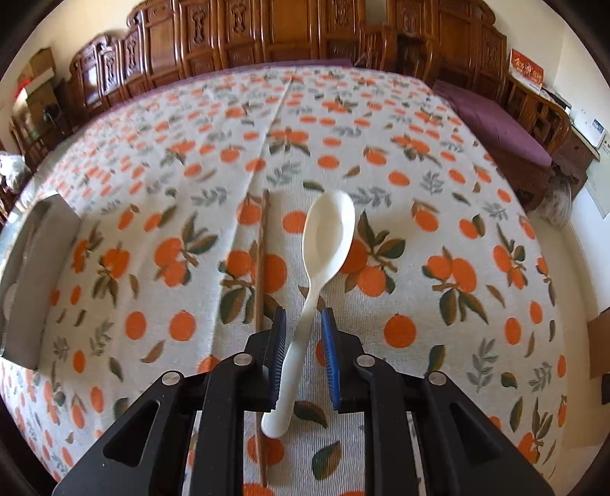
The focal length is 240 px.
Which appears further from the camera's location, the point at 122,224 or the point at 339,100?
the point at 339,100

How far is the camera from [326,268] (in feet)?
0.472

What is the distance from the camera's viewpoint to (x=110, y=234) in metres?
0.177

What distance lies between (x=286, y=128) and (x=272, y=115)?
0.046 meters

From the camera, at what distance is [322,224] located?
15.2 cm

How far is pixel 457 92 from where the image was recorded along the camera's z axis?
2.033ft

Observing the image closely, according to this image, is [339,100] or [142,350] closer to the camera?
[142,350]

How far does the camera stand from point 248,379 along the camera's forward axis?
7.0 cm

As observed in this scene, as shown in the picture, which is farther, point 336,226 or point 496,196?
point 496,196

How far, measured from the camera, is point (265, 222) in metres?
0.171

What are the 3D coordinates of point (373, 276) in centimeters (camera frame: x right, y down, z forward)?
(4.5, 1.2, 14.6)

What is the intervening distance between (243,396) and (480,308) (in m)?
0.159

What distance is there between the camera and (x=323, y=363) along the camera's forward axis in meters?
0.121

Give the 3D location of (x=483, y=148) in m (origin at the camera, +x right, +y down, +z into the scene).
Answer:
(0.258, -0.156, 0.236)

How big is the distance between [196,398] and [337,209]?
0.438ft

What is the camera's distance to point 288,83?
341 millimetres

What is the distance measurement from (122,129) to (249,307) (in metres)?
0.495
